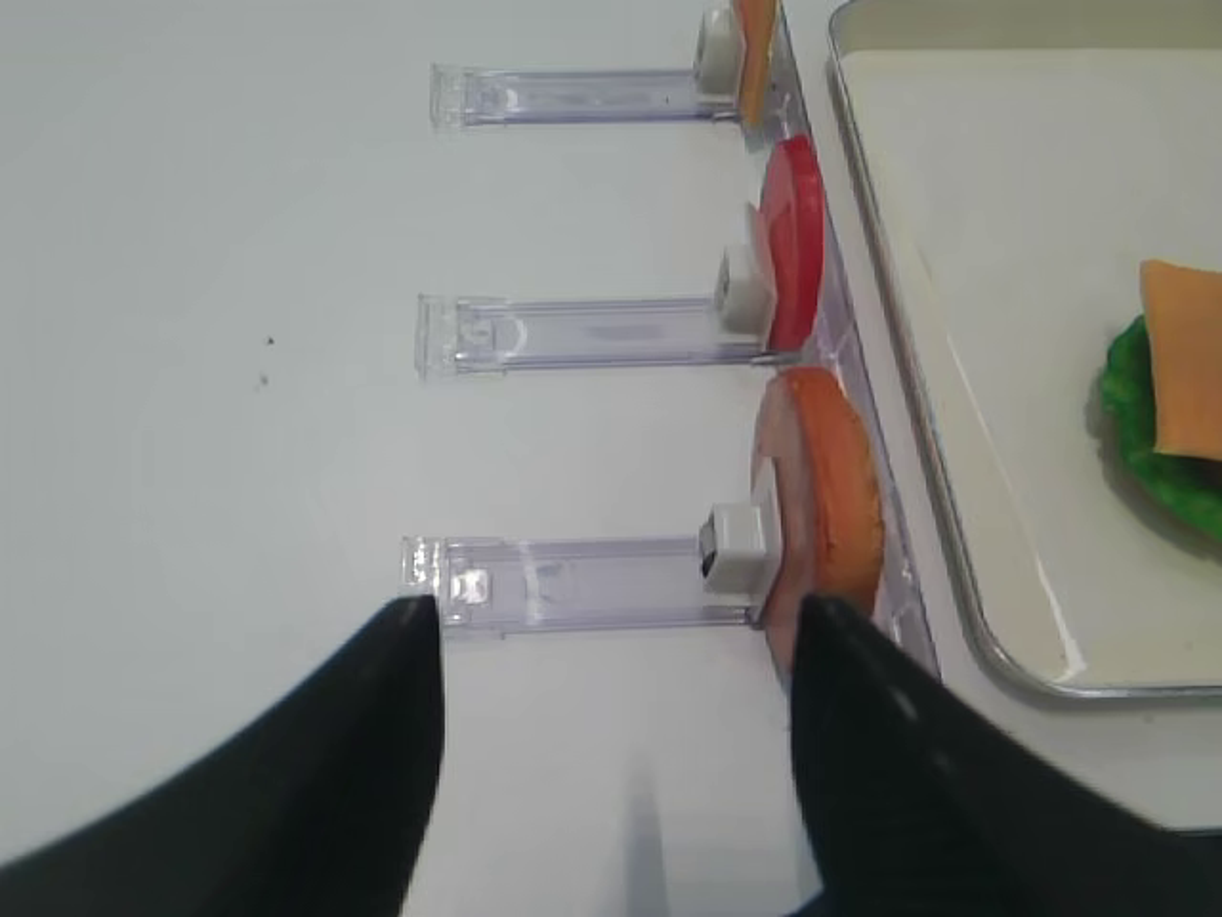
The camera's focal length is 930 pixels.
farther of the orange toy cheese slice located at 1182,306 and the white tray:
the white tray
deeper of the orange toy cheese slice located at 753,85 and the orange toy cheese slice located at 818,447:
the orange toy cheese slice located at 753,85
